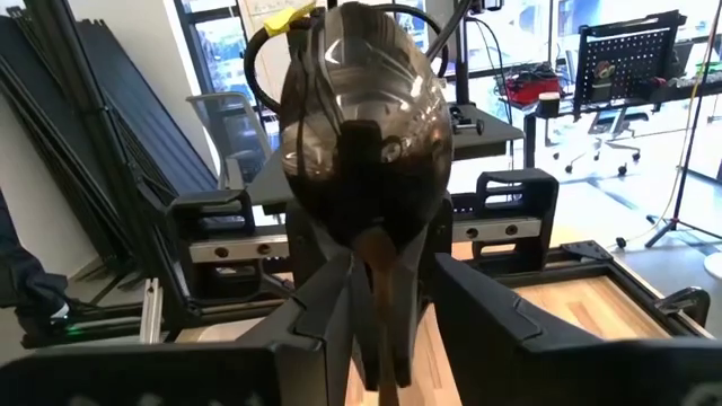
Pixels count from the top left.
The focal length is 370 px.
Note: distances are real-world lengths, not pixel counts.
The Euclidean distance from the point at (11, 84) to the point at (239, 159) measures 1.34 meters.
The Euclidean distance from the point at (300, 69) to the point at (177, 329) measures 0.65 meters.
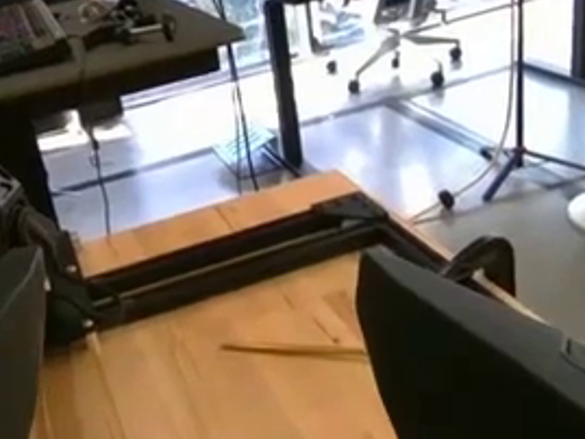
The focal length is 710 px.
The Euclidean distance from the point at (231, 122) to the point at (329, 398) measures 2.89 meters.
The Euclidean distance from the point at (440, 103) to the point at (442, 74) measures 0.26 meters.
